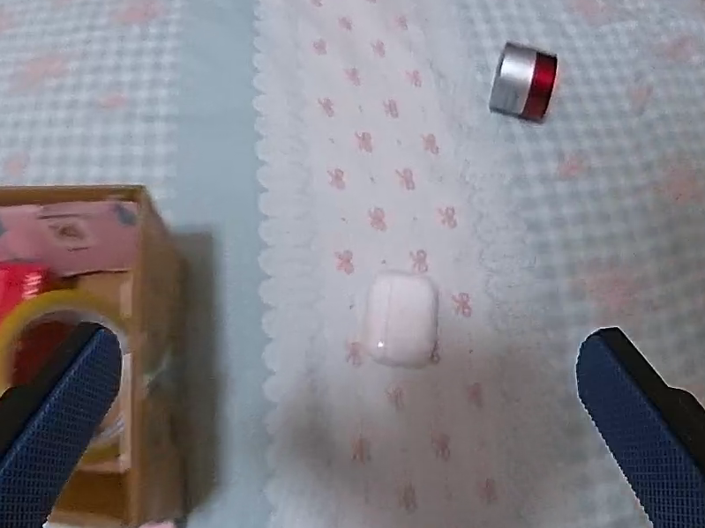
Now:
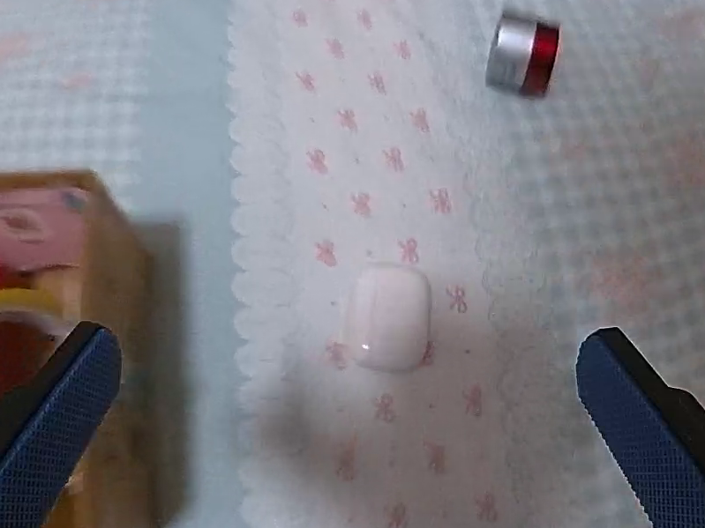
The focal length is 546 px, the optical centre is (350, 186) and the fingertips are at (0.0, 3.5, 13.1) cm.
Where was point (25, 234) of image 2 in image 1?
[71, 241]
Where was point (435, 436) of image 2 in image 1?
[442, 426]
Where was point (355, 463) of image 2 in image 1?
[369, 449]
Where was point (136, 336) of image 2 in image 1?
[174, 334]
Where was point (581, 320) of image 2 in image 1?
[575, 323]
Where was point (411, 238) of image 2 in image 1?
[421, 249]
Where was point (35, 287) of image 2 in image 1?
[81, 290]
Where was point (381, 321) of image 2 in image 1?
[394, 322]
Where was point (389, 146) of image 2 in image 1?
[402, 167]
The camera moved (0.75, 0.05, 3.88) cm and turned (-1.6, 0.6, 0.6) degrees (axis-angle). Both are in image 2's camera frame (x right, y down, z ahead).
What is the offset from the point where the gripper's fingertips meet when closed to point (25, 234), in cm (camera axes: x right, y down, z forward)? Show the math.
Match in image 1: (71, 241)
Lens distortion: too large to triangulate
Estimated depth ≈ 26.3 cm
Right of the camera ≈ -18.1 cm
Down from the camera ≈ 2.7 cm
From the fingertips = (right, down, depth) − fingertips = (-18.1, 2.7, 26.3) − (0.0, 3.5, 13.1) = (-18.1, -0.8, 13.2) cm
Between the fingers? no
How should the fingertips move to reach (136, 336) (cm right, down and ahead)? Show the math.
Match in image 1: (174, 334)
Lens distortion: too large to triangulate
Estimated depth ≈ 28.6 cm
Right of the camera ≈ -12.2 cm
Down from the camera ≈ 8.6 cm
From the fingertips = (right, down, depth) − fingertips = (-12.2, 8.6, 28.6) − (0.0, 3.5, 13.1) = (-12.2, 5.1, 15.5) cm
Between the fingers? no
